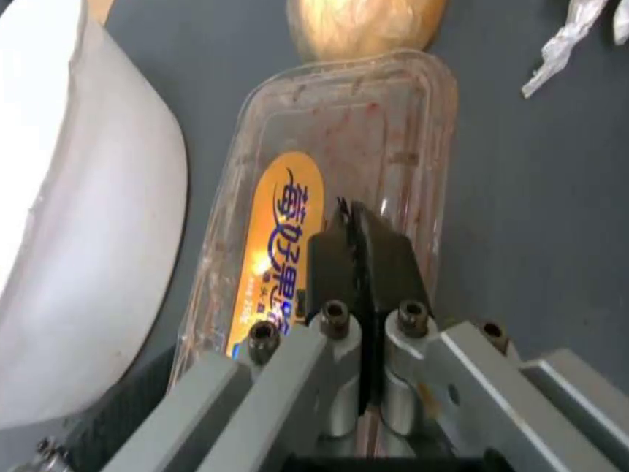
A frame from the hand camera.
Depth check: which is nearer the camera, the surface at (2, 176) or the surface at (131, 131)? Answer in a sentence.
In the comparison between the surface at (2, 176) and the surface at (131, 131), the closer to the camera is the surface at (131, 131).
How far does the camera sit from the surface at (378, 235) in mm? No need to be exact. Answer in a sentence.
The camera sees the surface at (378, 235) at a depth of 112 mm.
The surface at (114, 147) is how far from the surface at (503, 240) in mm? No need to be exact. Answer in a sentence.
The vector from the surface at (503, 240) to the surface at (114, 147) has a length of 190 mm.
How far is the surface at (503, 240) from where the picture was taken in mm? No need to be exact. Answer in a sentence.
Seen from the camera, the surface at (503, 240) lies at a depth of 139 mm.
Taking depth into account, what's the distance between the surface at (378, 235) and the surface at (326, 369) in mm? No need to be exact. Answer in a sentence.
Between the surface at (378, 235) and the surface at (326, 369), the distance is 43 mm.
